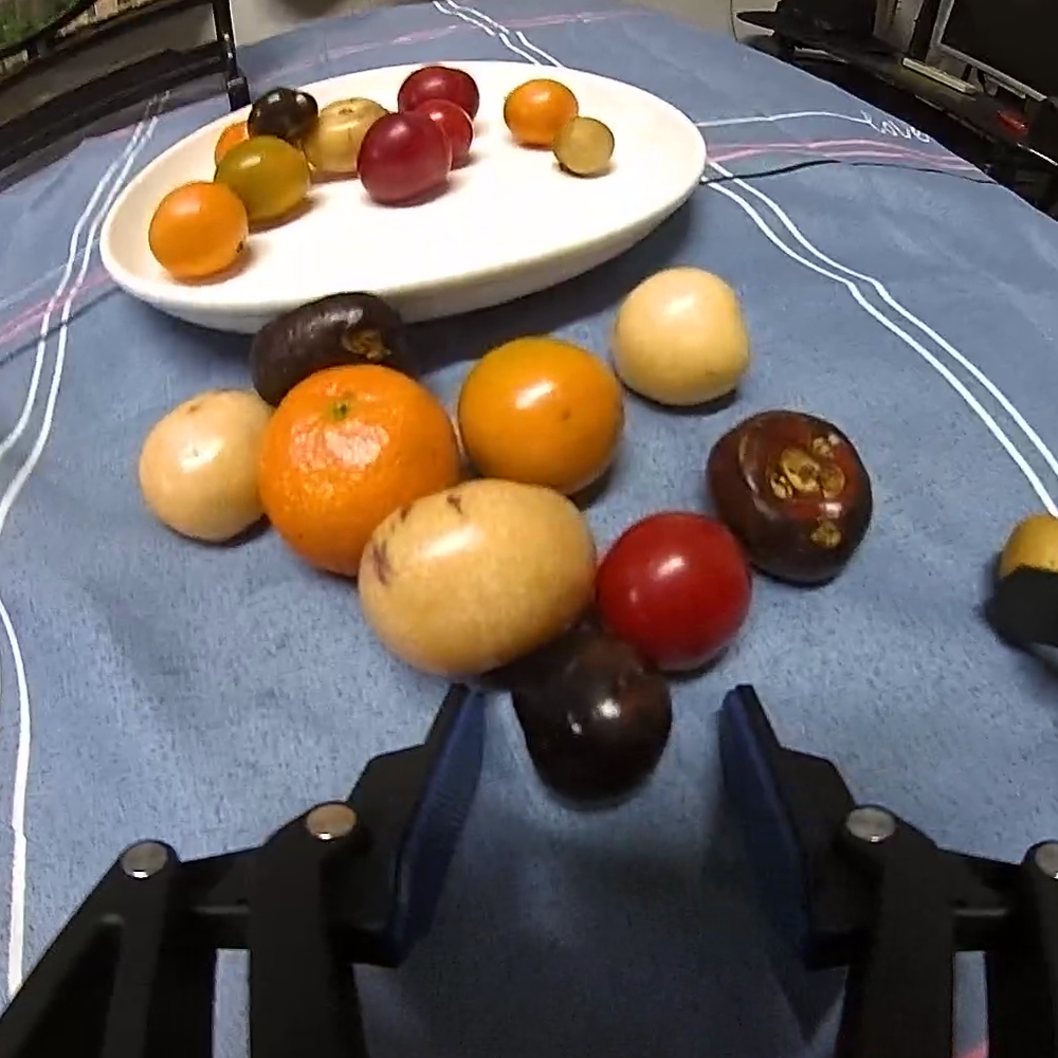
> Which side of the frame, right or left, holds the small yellow fruit near column 1044, row 550?
Right
> To keep a tool well away from the small yellow fruit near column 1044, row 550, on which side of the brown ribbed fruit near column 790, row 497 should it wait, left or right in the image?
Left
> If a robot mixed up left and right and fetched what it thought was the right one of the brown ribbed fruit near column 790, row 497 and the dark purple fruit near column 595, row 714 in this image, which would it bring, the dark purple fruit near column 595, row 714 or the brown ribbed fruit near column 790, row 497?
The dark purple fruit
